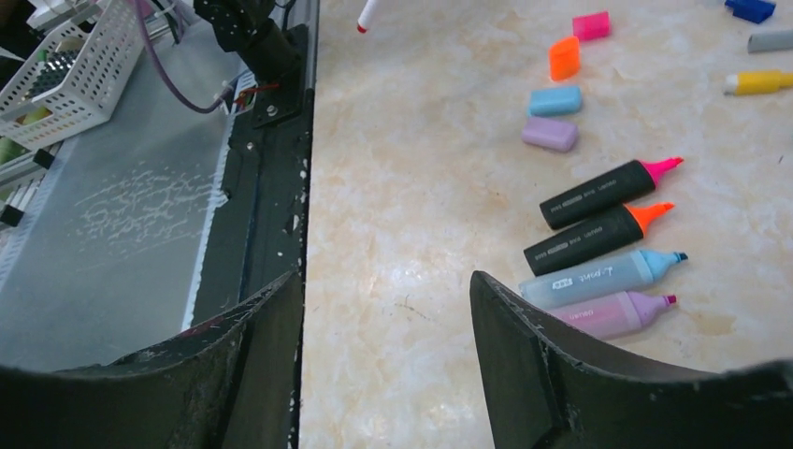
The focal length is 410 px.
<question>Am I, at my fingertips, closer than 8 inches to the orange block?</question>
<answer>no</answer>
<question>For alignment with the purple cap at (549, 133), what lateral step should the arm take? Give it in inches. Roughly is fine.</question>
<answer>right 5 inches</answer>
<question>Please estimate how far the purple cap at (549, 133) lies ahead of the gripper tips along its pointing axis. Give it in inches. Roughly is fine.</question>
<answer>7 inches</answer>
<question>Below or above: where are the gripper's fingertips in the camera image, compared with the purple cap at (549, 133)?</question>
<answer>below</answer>
